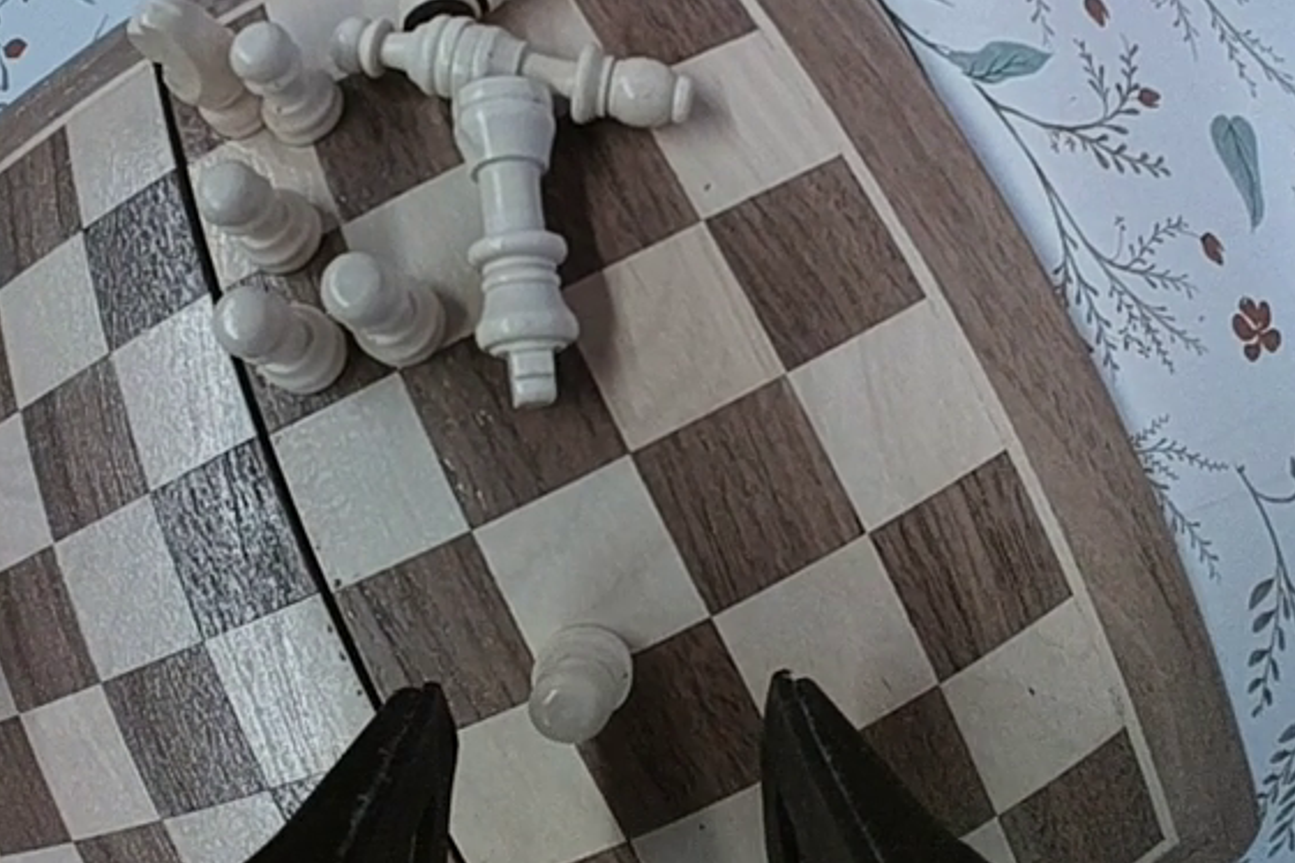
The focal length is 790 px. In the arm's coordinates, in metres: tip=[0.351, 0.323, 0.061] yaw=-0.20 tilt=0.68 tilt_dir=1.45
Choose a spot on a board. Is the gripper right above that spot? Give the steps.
Board: pixel (827, 455)
Going straight down, the gripper lands at: (606, 704)
Error right in the image ~ 0.037 m
Error up in the image ~ 0.036 m
Image right, in the arm's axes = (cos(yaw), sin(yaw)) = (cos(-0.20), sin(-0.20)) = (0.980, -0.199)
Image up, in the arm's axes = (-sin(yaw), cos(yaw)) = (0.199, 0.980)
Move = error right * image right + error up * image up = 0.037 * (0.980, -0.199) + 0.036 * (0.199, 0.980) = (0.043, 0.028) m
New position = tip + move = (0.351, 0.323) + (0.043, 0.028) = (0.394, 0.351) m
Distance to move = sqrt(0.043**2 + 0.028**2) = 0.051 m
Lined up (within 0.02 m)? 0.051 >= 0.02, so no
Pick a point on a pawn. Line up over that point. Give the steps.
Pawn: pixel (391, 310)
Going straight down, the gripper lands at: (606, 704)
Error right in the image ~ -0.031 m
Error up in the image ~ 0.058 m
Image right, in the arm's axes = (cos(yaw), sin(yaw)) = (cos(-0.20), sin(-0.20)) = (0.980, -0.199)
Image up, in the arm's axes = (-sin(yaw), cos(yaw)) = (0.199, 0.980)
Move = error right * image right + error up * image up = -0.031 * (0.980, -0.199) + 0.058 * (0.199, 0.980) = (-0.019, 0.063) m
New position = tip + move = (0.351, 0.323) + (-0.019, 0.063) = (0.332, 0.386) m
Distance to move = sqrt((-0.019)**2 + 0.063**2) = 0.066 m
Lined up to begin with (within 0.02 m)? 0.066 >= 0.02, so no
